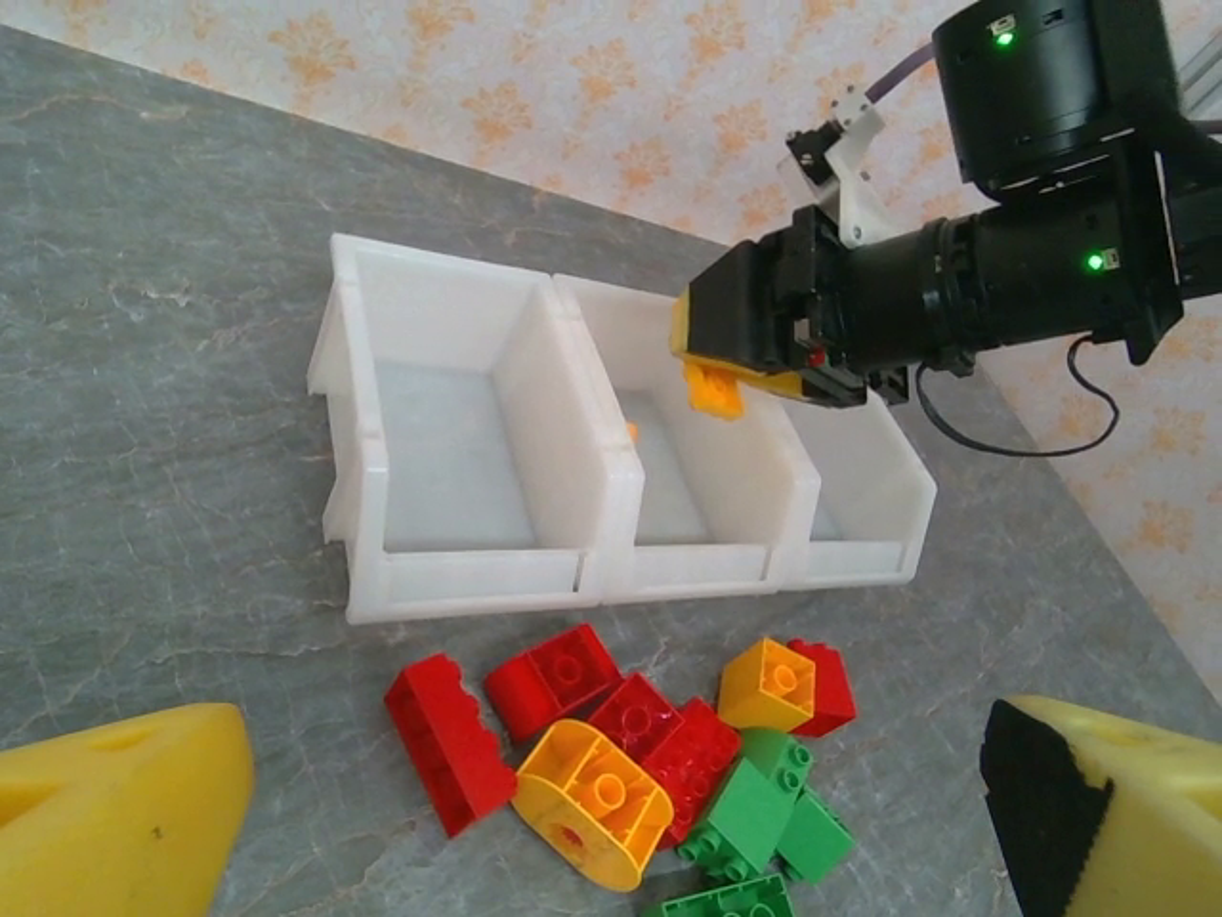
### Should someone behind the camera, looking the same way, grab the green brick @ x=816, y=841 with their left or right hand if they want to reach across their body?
left

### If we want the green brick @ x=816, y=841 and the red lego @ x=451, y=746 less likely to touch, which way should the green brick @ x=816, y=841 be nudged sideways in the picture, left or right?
right

